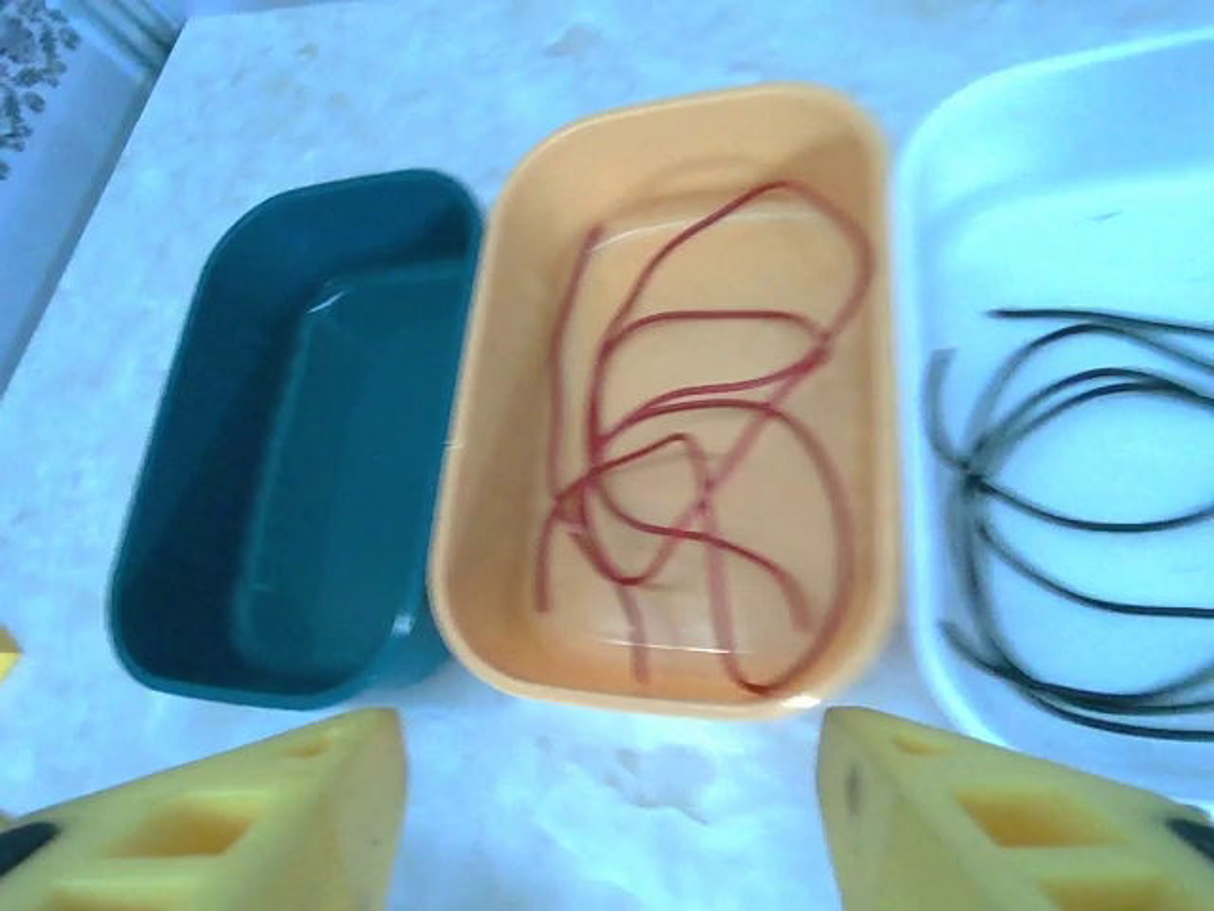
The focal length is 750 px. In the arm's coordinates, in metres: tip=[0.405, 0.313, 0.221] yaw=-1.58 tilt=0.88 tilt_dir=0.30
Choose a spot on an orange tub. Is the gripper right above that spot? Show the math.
Orange tub: pixel (515, 570)
Going straight down, the gripper lands at: (804, 749)
Offset right in the picture: about -0.113 m
Offset up in the picture: about 0.074 m
Picture right, in the arm's axes = (cos(yaw), sin(yaw)) = (cos(-1.58), sin(-1.58)) = (-0.009, -1.000)
Picture up, in the arm's axes = (-sin(yaw), cos(yaw)) = (1.000, -0.009)
Move = offset right * picture right + offset up * picture up = -0.113 * (-0.009, -1.000) + 0.074 * (1.000, -0.009) = (0.075, 0.112) m
New position = tip + move = (0.405, 0.313) + (0.075, 0.112) = (0.480, 0.425) m
Distance to move = sqrt(0.075^2 + 0.112^2) = 0.135 m
Lined up (within 0.02 m)? 0.135 >= 0.02, so no
